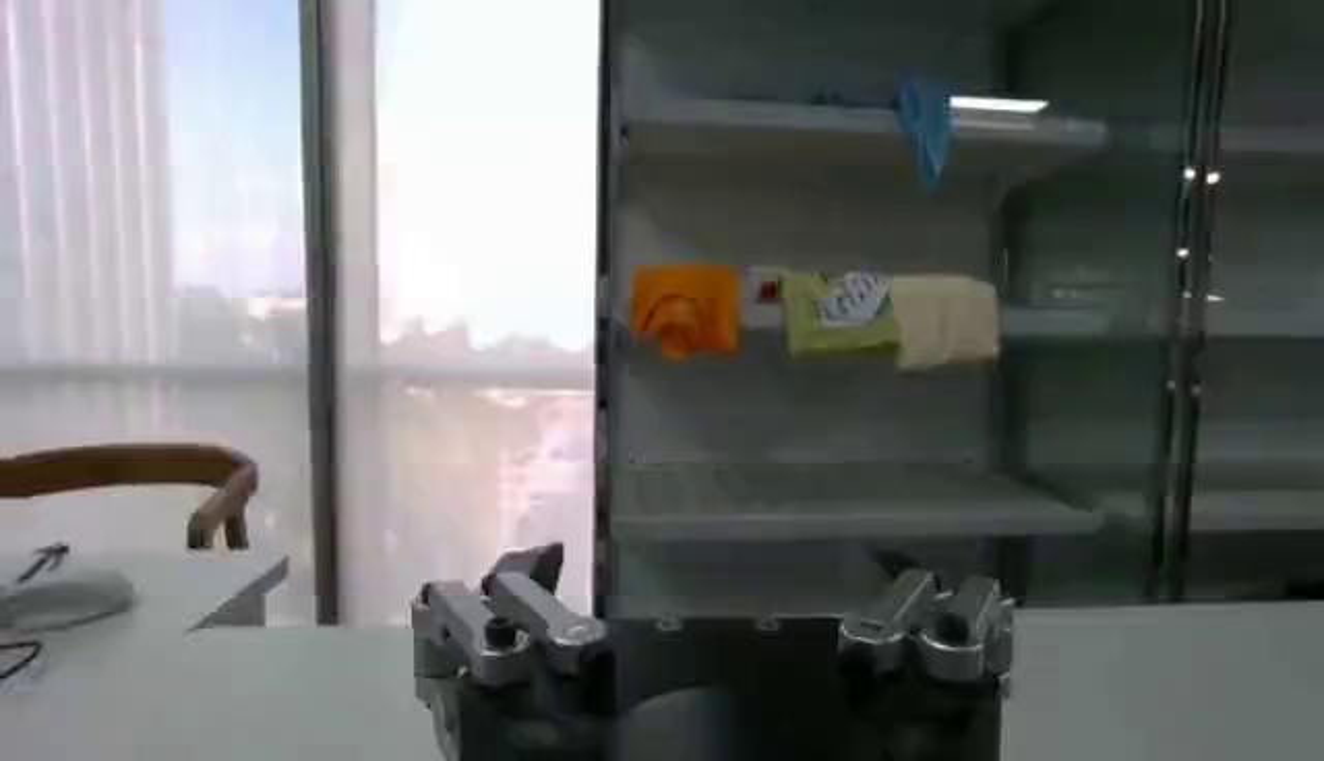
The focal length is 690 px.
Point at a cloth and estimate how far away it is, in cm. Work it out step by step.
Location: (687, 294)
Edge pixels: (632, 312), (739, 312)
Size in the image = 739 - 632 = 107 px
Actual size ≈ 17.9 cm
Distance = focal length · actual size / size in the image = 690 · 17.9 / 107 = 115.4 cm
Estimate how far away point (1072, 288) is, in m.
1.368
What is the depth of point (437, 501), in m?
1.726
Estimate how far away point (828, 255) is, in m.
1.554
